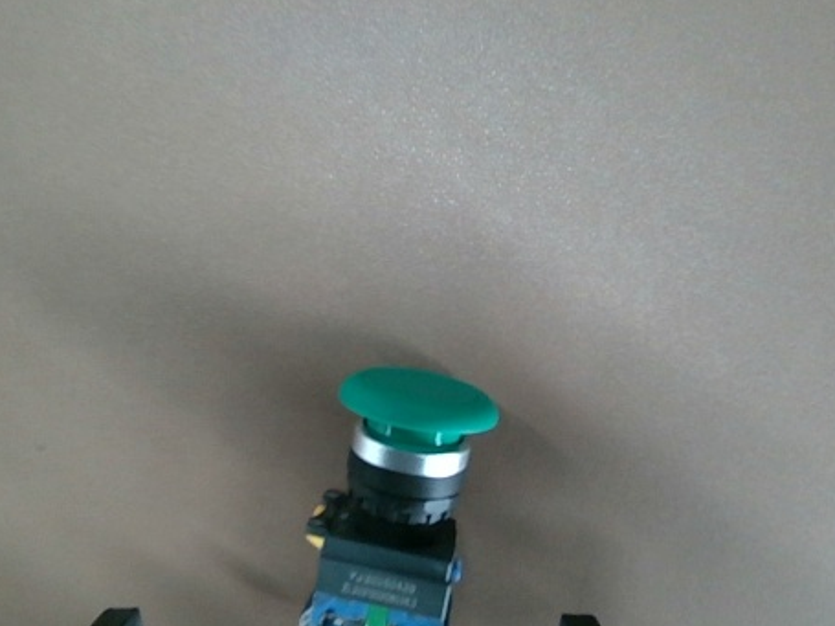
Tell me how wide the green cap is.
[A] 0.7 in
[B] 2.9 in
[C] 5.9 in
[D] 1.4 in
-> D
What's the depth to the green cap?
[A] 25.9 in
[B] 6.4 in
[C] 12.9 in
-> B
